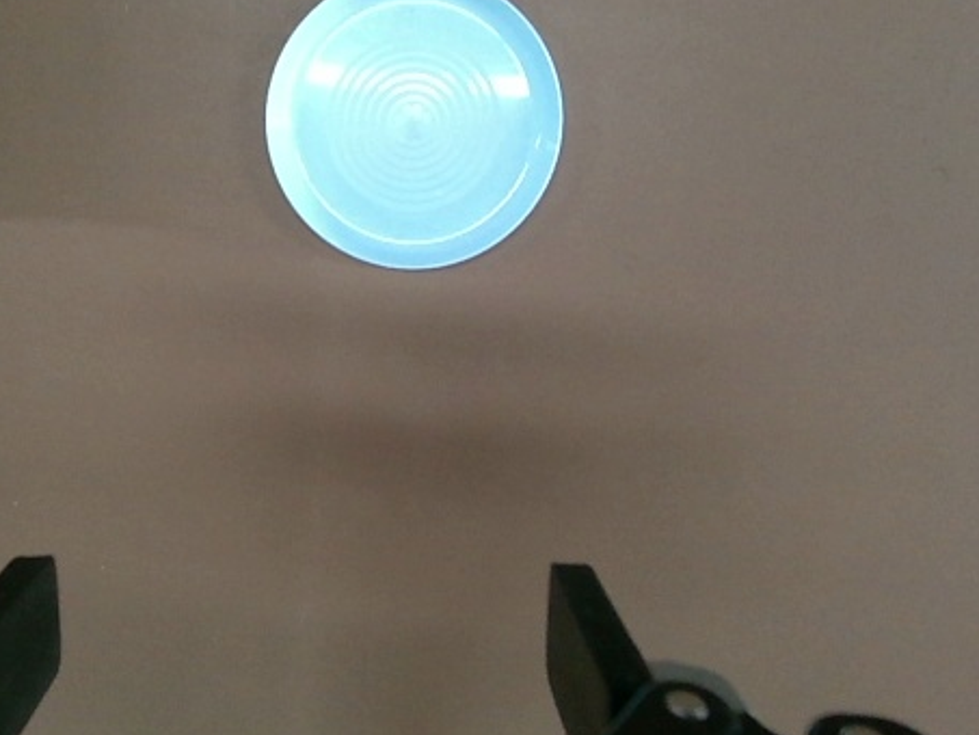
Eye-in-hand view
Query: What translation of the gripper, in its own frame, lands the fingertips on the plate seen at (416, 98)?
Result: Right by 46 mm, up by 132 mm, forward by 388 mm.
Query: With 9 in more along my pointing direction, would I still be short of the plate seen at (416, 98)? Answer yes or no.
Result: Yes.
